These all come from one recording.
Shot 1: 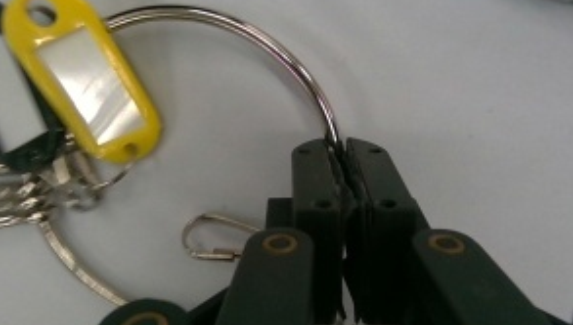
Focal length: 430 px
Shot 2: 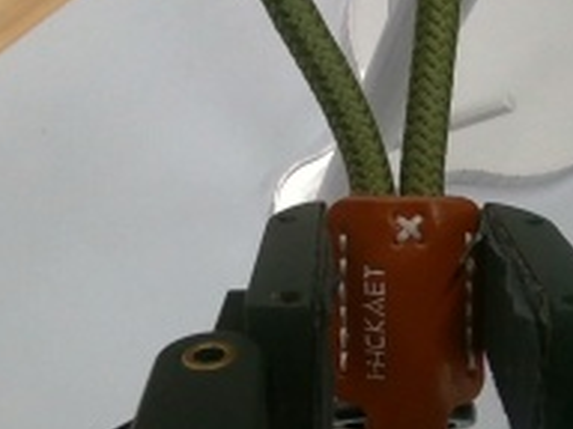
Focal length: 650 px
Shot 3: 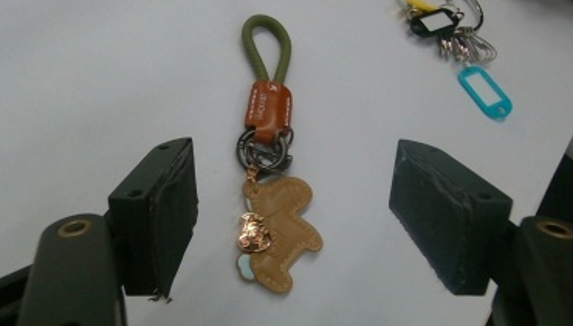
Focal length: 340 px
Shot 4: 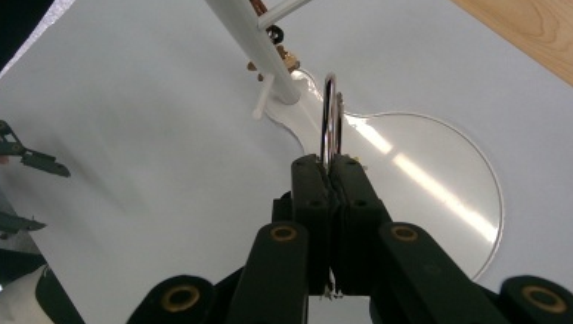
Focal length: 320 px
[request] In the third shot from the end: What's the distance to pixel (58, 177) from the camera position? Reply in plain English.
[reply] The depth is 32.2 cm.
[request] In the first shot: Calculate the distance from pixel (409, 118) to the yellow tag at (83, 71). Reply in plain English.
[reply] approx 8.5 cm
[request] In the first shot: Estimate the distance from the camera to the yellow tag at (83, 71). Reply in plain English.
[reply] About 10.8 cm.
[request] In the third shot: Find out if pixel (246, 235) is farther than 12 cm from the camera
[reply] Yes
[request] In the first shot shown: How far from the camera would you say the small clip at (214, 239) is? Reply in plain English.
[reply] It's 12.4 cm away.
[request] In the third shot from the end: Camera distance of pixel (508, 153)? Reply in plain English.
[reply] Pixel (508, 153) sits about 34.4 cm away.
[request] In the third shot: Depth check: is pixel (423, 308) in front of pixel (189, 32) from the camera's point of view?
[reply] Yes
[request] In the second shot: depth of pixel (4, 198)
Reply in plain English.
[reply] 31.5 cm.
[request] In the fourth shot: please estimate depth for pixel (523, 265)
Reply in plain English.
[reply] About 25.7 cm.
